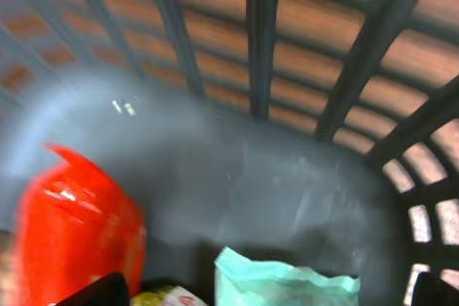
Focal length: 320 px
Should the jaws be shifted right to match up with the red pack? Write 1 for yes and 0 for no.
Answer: 0
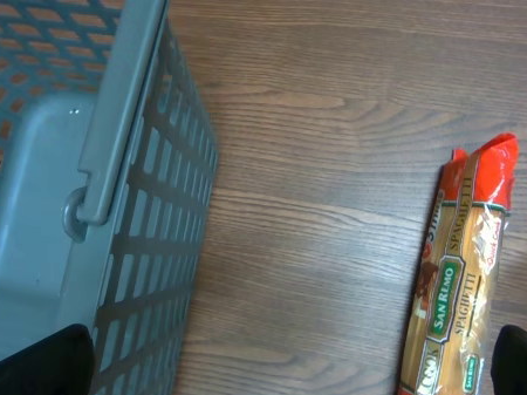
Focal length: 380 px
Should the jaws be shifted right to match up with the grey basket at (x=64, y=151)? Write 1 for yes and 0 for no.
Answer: 0
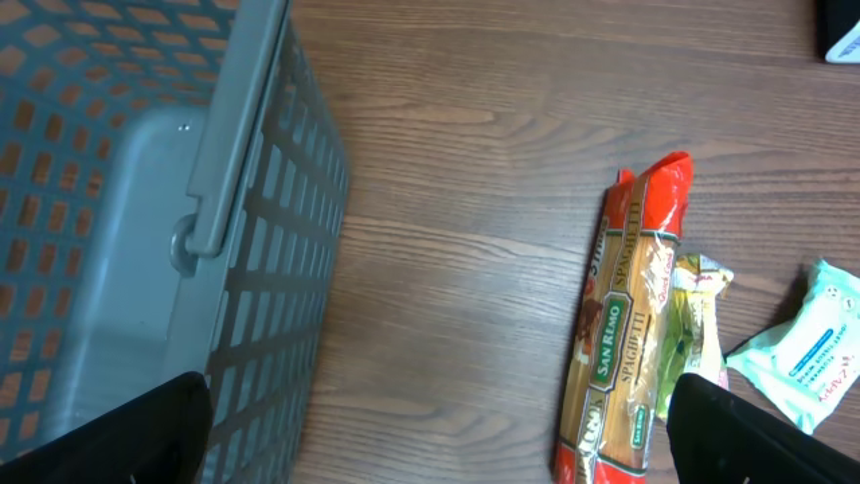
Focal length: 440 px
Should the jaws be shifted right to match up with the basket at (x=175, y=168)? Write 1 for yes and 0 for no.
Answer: 0
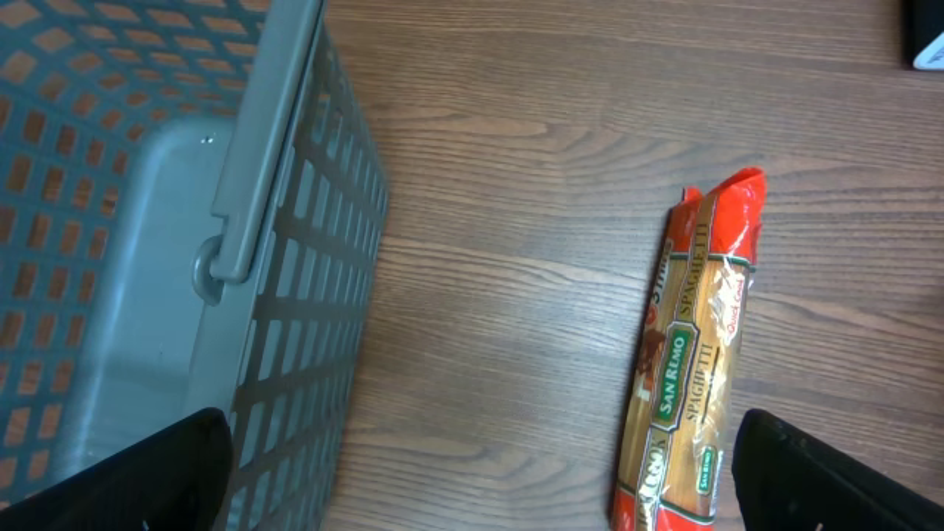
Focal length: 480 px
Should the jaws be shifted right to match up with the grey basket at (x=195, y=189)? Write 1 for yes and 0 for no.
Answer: 0
